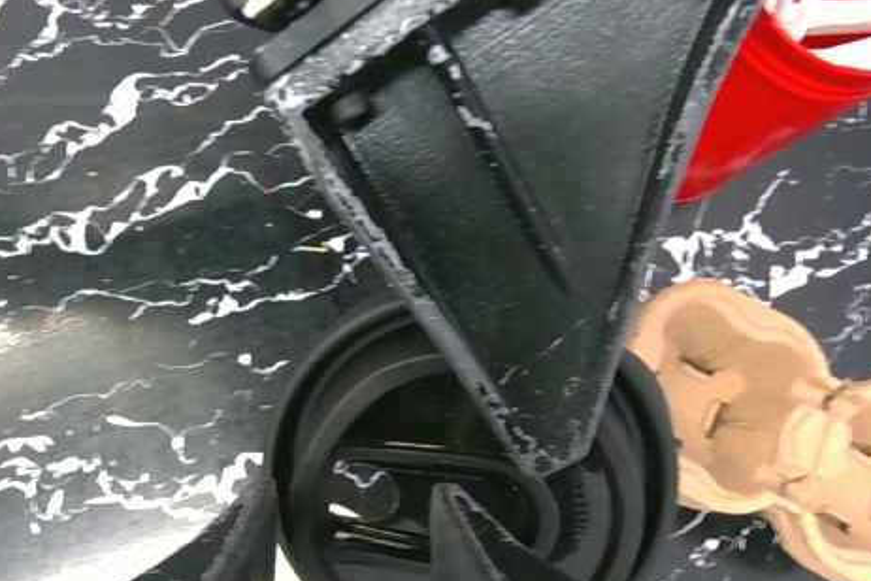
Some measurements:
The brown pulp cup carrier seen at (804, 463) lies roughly 30 centimeters from the fingertips.
